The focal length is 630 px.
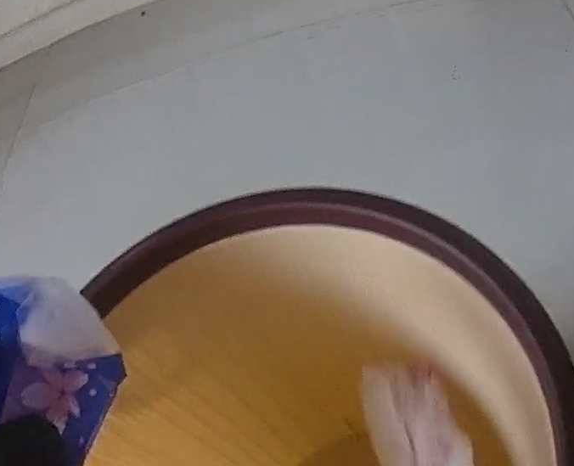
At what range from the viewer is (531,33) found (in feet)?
2.167

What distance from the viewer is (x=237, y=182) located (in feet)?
2.164

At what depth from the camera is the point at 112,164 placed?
75.7cm

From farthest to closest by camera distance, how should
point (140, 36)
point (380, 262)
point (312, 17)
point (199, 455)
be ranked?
point (140, 36) > point (312, 17) > point (199, 455) > point (380, 262)

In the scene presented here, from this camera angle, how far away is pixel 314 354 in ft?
1.151

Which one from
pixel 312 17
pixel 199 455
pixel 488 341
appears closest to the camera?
pixel 488 341

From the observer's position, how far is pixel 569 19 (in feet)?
2.161

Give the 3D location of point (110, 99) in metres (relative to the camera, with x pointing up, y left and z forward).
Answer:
(0.189, 0.245, 0.846)

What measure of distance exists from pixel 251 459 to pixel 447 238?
0.232 metres

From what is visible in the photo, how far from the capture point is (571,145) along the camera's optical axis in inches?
21.76

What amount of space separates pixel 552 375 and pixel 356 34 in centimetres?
63.0

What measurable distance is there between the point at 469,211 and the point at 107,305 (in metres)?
0.360

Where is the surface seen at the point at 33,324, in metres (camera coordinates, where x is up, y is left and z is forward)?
(-0.026, 0.079, 0.185)

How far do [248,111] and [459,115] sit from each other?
24.3 centimetres

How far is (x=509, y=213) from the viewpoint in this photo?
53.1cm

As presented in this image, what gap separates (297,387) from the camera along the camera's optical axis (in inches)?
14.78

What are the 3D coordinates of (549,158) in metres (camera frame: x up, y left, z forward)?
(0.075, -0.241, 0.552)

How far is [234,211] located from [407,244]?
7.9cm

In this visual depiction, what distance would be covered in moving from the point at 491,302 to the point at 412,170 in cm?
38.4

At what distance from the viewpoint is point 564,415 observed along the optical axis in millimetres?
182

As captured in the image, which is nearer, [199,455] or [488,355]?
[488,355]

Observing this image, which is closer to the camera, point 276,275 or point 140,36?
point 276,275

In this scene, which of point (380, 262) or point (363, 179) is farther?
point (363, 179)
